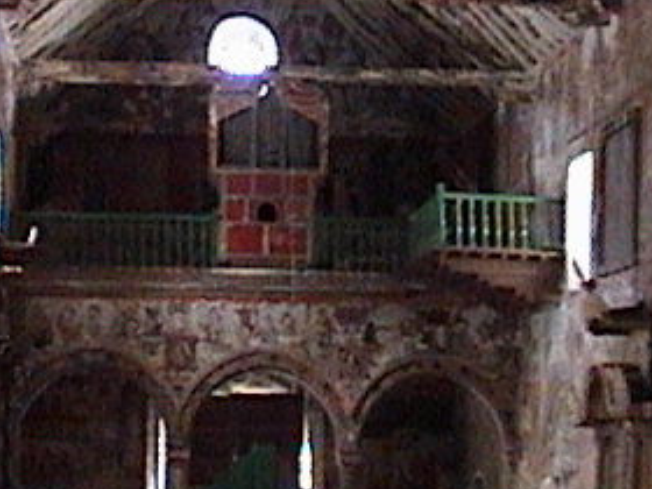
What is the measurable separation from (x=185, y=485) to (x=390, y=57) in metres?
7.50

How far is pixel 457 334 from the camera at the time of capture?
30013 mm

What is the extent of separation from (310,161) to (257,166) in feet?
2.60

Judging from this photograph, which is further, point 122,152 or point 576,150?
point 122,152

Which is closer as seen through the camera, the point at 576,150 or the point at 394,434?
the point at 576,150

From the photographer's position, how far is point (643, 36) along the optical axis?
23.5 meters

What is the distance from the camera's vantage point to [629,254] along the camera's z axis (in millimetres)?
23783

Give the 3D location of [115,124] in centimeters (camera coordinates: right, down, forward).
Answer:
(-337, -192, 3244)

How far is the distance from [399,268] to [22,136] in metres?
6.28

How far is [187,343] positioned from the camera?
29.6 m

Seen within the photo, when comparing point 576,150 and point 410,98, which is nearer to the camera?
point 576,150

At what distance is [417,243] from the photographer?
2884 cm

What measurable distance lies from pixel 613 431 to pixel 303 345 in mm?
7218

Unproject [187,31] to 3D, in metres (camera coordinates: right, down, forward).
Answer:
(-2.17, -3.33, 31.84)

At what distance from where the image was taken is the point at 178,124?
107 feet

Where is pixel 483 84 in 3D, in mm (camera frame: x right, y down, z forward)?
(2243, -2275, 29114)

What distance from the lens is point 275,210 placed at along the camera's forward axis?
29856 mm

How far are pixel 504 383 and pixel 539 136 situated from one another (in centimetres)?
374

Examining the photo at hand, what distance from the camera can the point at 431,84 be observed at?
30592 mm

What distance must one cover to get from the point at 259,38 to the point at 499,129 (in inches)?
160

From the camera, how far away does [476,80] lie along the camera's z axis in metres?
28.7
